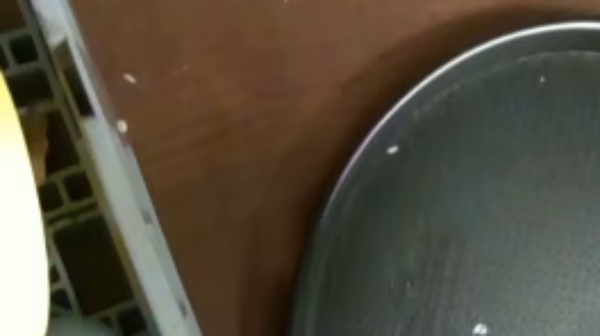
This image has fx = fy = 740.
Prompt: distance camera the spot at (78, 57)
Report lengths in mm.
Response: 269 mm.

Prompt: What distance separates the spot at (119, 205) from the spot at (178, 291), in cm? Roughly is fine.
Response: 4 cm.

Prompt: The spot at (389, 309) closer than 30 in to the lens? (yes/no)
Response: Yes.

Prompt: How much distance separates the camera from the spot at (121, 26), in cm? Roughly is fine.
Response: 38 cm.

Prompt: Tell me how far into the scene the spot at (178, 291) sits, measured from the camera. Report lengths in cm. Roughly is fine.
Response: 28 cm.

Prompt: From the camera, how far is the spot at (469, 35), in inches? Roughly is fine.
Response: 16 in.

